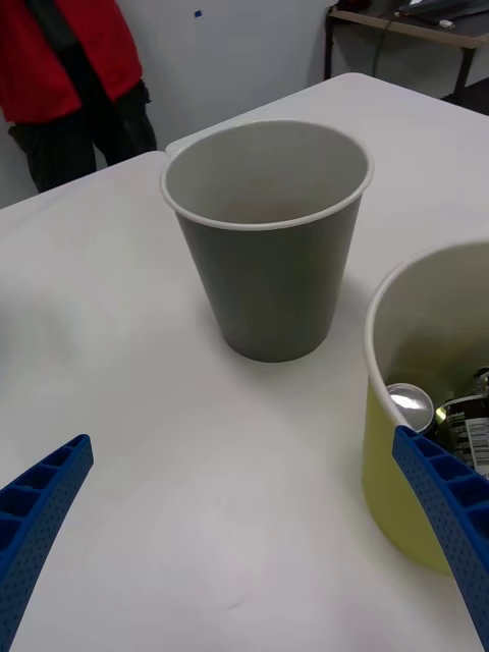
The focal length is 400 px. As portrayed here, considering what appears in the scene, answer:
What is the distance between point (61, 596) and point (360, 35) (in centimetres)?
251.4

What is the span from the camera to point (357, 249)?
63.1 centimetres

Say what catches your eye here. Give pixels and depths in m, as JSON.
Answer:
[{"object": "green bin", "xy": [406, 510], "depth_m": 0.288}]

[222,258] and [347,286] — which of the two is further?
[347,286]

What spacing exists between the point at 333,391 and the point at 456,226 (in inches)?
14.68

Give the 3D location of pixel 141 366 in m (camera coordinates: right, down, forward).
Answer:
(-0.130, 0.049, 0.527)

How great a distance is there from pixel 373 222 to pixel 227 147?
1.036 feet

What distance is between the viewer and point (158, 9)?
4.909 feet

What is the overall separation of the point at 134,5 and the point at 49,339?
4.924 ft

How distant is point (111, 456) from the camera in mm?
447

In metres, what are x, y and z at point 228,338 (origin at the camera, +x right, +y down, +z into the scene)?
(-0.015, 0.013, 0.521)

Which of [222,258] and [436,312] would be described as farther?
[222,258]

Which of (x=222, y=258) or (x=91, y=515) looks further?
(x=91, y=515)

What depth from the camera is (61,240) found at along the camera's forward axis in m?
0.727

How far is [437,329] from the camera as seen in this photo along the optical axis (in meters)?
0.347

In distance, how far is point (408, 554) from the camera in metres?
0.356

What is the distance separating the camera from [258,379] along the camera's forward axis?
19.59 inches

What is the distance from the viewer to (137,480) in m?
0.427
